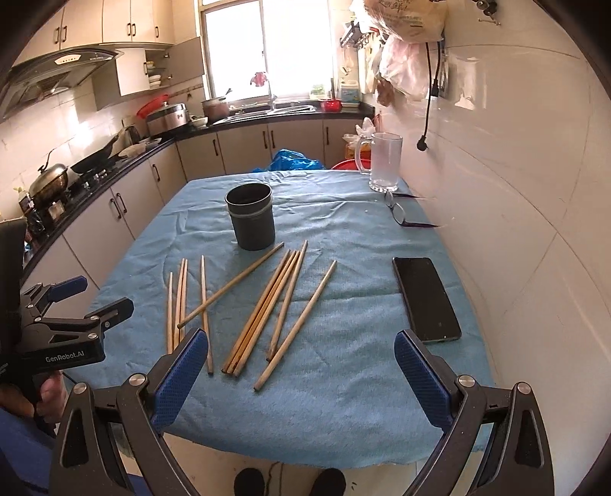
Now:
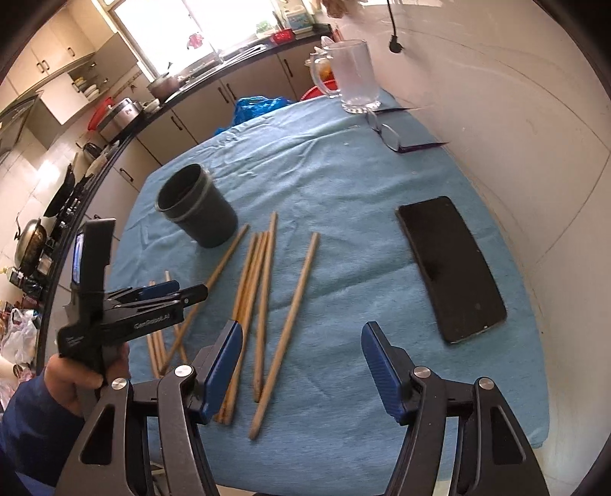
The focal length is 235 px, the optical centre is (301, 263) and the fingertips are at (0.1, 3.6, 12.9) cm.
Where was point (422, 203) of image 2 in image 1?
[411, 259]
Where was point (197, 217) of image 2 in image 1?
[252, 222]
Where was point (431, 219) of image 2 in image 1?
[415, 269]
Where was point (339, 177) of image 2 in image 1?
[356, 231]
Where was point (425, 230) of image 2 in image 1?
[410, 274]
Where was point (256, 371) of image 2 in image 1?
[273, 339]
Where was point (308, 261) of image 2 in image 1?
[327, 277]
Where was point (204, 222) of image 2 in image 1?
[255, 228]
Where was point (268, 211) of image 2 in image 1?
[300, 239]
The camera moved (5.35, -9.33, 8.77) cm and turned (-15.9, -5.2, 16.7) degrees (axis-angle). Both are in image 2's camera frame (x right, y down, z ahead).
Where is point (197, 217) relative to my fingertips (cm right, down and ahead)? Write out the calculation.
Same point in image 1: (252, 222)
Lens distortion: too large to triangulate
Estimated depth ≈ 27.0 cm
Right of the camera ≈ -13.0 cm
Down from the camera ≈ -5.8 cm
From the fingertips = (right, down, depth) - fingertips = (-13.0, -5.8, 27.0) - (0.1, 3.6, 12.9) = (-13.1, -9.4, 14.1) cm
Would the fingertips close on that exact spot? no
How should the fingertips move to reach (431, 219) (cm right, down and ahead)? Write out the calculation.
Same point in image 1: (415, 269)
Lens distortion: large, but it has little effect on this depth
With the camera's turn undone = (415, 269) rotated by (15.9, 5.2, -16.7) degrees = (436, 161)
Parallax in y = 161 - 219 = -58 px
Pixels from centre = 161 - 263 = -102 px
Depth = (focal length × move down - pixels from centre × move ahead) / parallax = (235 × (-9.33) - (-102) × 8.77) / (-58) = (-2192.55 - (-894.54)) / (-58) = -1298.01 / (-58) = 22.4 cm
Right of the camera ≈ 14.2 cm
Down from the camera ≈ -4.9 cm
From the fingertips = (right, down, depth) - fingertips = (14.2, -4.9, 22.4) - (0.1, 3.6, 12.9) = (14.1, -8.5, 9.5) cm
Would the fingertips close on that exact spot? no
